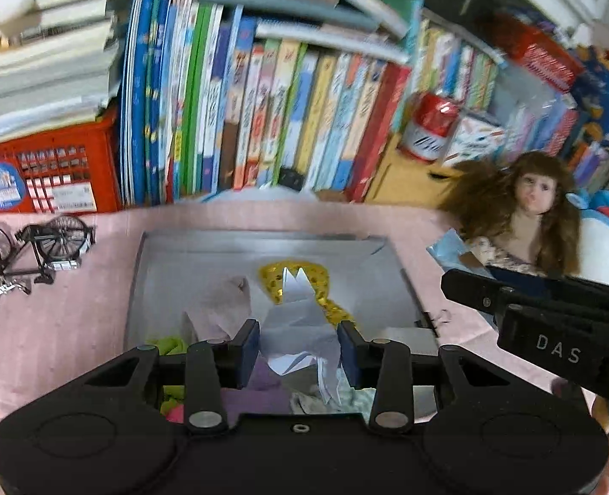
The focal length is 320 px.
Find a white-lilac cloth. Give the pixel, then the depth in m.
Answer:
(298,323), 0.149 m

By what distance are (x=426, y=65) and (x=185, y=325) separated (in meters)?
0.480

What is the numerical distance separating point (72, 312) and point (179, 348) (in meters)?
0.150

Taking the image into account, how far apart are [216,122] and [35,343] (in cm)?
33.5

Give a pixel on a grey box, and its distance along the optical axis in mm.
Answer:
(149, 280), 308 mm

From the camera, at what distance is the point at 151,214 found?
37.7cm

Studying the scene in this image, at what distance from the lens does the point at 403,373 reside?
78mm

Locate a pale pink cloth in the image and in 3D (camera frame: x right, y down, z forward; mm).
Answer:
[222,306], at (-66, 47, 249)

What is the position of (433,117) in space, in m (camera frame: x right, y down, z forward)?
(0.188, -0.189, 0.409)

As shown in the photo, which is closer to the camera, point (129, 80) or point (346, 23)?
point (129, 80)

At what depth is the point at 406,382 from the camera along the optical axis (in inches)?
2.88

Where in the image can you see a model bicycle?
[26,246]

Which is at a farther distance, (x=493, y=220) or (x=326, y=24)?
(x=493, y=220)

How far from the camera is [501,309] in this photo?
0.406ft

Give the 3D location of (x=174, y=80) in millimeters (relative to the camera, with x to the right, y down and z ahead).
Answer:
(-143, -185, 296)

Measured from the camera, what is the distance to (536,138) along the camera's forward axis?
0.528 meters

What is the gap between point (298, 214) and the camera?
45.1 cm

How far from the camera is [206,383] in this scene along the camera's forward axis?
7.3cm

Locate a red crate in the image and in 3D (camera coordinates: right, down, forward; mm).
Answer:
[39,178], at (-333, -88, 289)

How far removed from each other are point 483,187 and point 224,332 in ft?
1.449

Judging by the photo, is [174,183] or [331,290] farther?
[174,183]

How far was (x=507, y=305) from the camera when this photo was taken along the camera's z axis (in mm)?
121
